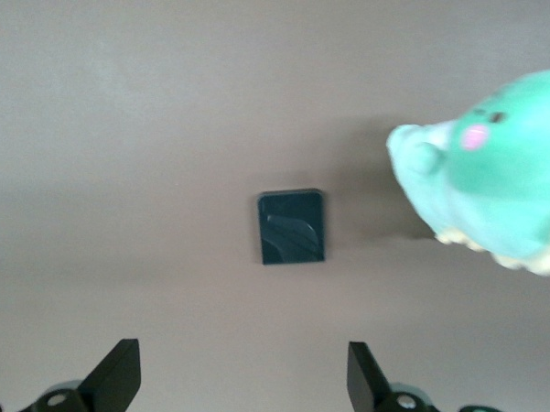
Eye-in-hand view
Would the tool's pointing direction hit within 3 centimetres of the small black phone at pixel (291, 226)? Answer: no
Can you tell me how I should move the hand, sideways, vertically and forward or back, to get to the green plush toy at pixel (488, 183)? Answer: 15.2 centimetres to the right / 7.6 centimetres up / 7.1 centimetres forward
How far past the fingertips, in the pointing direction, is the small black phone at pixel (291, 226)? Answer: 24.3 centimetres
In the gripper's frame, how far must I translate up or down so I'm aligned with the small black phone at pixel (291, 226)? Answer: 2.6 centimetres up
